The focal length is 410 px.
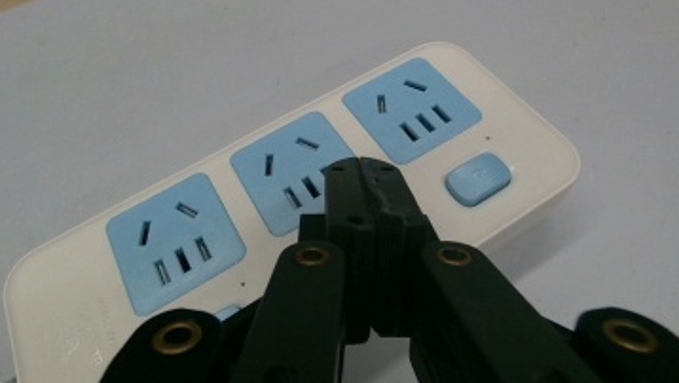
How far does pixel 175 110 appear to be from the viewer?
0.595 feet

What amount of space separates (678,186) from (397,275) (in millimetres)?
126

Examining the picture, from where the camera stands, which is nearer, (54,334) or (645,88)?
(54,334)

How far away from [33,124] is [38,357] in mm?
126

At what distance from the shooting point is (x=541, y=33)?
0.186m

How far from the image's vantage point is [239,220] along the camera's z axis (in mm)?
119

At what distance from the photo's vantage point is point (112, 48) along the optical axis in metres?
0.205

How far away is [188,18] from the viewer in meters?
0.211

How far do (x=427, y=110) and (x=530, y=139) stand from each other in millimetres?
32

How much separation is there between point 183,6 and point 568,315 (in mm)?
224

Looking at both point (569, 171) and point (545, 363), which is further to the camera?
point (569, 171)

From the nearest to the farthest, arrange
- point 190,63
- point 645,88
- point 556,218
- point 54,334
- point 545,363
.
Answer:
point 545,363, point 54,334, point 556,218, point 645,88, point 190,63

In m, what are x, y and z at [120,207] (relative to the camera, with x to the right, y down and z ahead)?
(-0.067, 0.005, 0.124)

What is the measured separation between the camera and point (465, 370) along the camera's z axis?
0.060 m

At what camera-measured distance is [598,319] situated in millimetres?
63

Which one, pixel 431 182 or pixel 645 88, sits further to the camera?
pixel 645 88

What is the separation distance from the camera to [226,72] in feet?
0.624

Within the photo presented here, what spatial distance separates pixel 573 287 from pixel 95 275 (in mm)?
144

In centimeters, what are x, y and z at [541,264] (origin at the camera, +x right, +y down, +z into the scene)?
(6.6, 2.4, 13.6)

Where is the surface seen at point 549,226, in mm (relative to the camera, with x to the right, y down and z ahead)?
(72, 12, 142)

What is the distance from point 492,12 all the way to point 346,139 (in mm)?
117

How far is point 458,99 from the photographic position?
134mm

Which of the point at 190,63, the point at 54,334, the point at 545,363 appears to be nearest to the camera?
the point at 545,363
